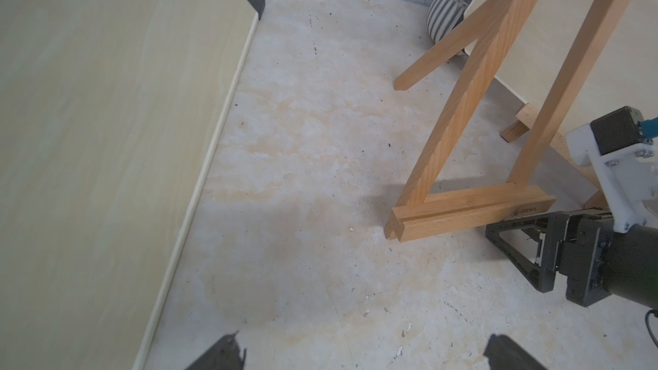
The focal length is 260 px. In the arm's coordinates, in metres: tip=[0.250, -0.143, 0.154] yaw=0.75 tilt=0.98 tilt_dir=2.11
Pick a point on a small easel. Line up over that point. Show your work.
Small easel: at (425, 214)
Where the gripper would land: (307, 341)
Error right in the picture ≈ 0.090 m
Error up in the picture ≈ 0.094 m
Picture right, in the arm's axes = (cos(yaw), sin(yaw)) = (cos(0.75), sin(0.75)) = (0.732, 0.682)
Picture up, in the arm's axes = (-sin(yaw), cos(yaw)) = (-0.682, 0.732)
Move = error right · picture right + error up · picture up = 0.090 · (0.732, 0.682) + 0.094 · (-0.682, 0.732) = (0.002, 0.130) m
Target = tip + move = (0.250, -0.143) + (0.002, 0.130) = (0.252, -0.013) m
Distance to move = √(0.002² + 0.130²) = 0.130 m
Already lined up (within 0.02 m)? 0.130 ≥ 0.02, so no
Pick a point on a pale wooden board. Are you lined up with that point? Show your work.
Pale wooden board: at (112, 43)
Where the gripper would land: (307, 341)
Error right in the picture ≈ -0.219 m
Error up in the picture ≈ 0.250 m
Picture right, in the arm's axes = (cos(yaw), sin(yaw)) = (cos(0.75), sin(0.75)) = (0.732, 0.682)
Picture up, in the arm's axes = (-sin(yaw), cos(yaw)) = (-0.682, 0.732)
Move = error right · picture right + error up · picture up = -0.219 · (0.732, 0.682) + 0.250 · (-0.682, 0.732) = (-0.331, 0.034) m
Target = tip + move = (0.250, -0.143) + (-0.331, 0.034) = (-0.081, -0.109) m
Distance to move = √((-0.331)² + 0.034²) = 0.333 m
Lined up (within 0.02 m)? 0.333 ≥ 0.02, so no
